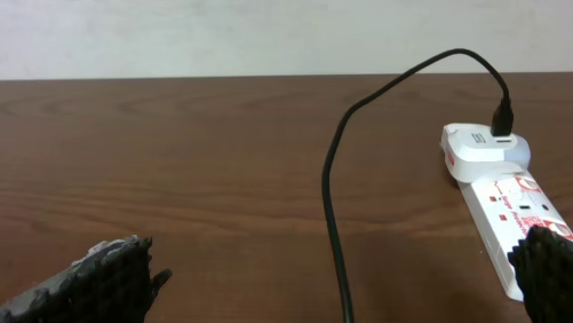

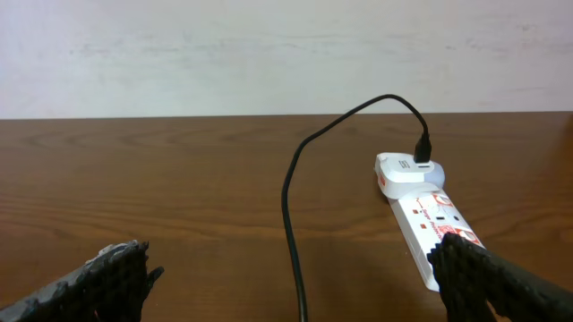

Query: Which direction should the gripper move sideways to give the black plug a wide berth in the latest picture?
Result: Left
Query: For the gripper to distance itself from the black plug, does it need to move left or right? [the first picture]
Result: Left
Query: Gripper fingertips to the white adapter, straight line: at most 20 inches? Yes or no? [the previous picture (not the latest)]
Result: Yes
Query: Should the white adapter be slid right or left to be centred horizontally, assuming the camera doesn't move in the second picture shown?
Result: Left
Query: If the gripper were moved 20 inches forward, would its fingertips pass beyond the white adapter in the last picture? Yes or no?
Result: Yes
